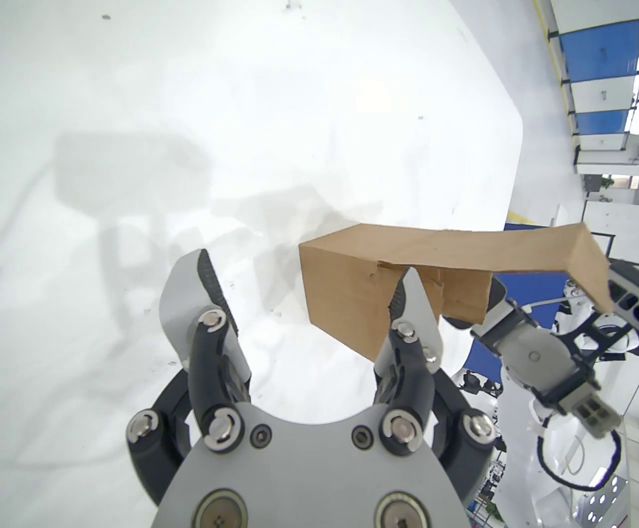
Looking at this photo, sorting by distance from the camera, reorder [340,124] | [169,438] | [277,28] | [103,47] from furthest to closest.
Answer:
[340,124] → [277,28] → [103,47] → [169,438]

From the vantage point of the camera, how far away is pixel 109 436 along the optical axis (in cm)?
14.1

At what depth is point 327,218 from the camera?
0.693ft

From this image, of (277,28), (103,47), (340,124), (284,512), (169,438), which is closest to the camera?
(284,512)

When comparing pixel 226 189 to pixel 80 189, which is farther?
pixel 226 189

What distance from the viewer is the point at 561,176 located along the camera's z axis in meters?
3.806

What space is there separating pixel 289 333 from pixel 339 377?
10.5cm

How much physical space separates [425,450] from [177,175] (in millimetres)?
164

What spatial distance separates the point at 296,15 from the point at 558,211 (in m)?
2.200

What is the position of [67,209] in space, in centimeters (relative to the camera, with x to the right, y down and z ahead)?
(-11.8, -2.9, 10.8)

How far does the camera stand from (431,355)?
84 millimetres

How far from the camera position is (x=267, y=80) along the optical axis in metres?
0.152

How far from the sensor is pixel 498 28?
1799 mm

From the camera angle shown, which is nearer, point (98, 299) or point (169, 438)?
point (169, 438)

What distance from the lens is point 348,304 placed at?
0.572 feet

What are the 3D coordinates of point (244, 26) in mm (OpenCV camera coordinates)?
(-40, -148, 136)

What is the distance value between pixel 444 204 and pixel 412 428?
355 millimetres

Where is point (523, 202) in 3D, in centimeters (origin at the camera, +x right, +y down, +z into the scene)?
(285.6, -91.3, 305.8)

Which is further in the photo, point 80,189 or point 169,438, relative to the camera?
point 80,189

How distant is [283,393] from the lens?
228 mm

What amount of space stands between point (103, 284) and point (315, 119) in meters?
0.178

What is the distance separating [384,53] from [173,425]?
0.991 ft

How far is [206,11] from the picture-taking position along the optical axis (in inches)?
4.79
